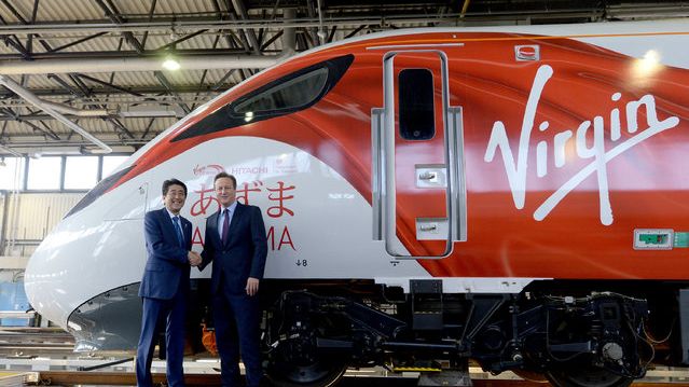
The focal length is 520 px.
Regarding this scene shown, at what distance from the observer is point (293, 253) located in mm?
4266

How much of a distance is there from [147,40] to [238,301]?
10570mm

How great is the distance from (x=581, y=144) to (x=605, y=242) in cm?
77

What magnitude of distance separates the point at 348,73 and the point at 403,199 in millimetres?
1214

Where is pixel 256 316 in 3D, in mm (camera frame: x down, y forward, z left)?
(1045, 4402, 752)

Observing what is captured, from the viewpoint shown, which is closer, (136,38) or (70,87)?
(136,38)

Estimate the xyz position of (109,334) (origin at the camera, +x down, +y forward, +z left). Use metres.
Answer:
(1.25, 4.59, 2.08)

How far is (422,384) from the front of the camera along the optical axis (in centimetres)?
433

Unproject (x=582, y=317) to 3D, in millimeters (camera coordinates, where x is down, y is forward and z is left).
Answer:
(994, 4148, -1910)

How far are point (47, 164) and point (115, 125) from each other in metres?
7.40

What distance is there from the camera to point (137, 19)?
11445 mm

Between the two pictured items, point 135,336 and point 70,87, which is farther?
point 70,87

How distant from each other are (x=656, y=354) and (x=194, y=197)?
13.9 feet

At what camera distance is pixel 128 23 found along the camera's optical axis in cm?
1070

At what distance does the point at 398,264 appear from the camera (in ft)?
13.5

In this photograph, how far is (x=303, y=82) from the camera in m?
4.56

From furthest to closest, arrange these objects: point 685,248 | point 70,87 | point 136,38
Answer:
point 70,87
point 136,38
point 685,248

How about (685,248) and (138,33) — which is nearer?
(685,248)

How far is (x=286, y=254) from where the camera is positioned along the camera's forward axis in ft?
14.1

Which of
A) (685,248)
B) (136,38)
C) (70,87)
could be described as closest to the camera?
(685,248)

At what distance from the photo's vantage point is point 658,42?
432 centimetres

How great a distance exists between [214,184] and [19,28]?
8792 mm

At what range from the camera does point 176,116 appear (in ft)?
56.9
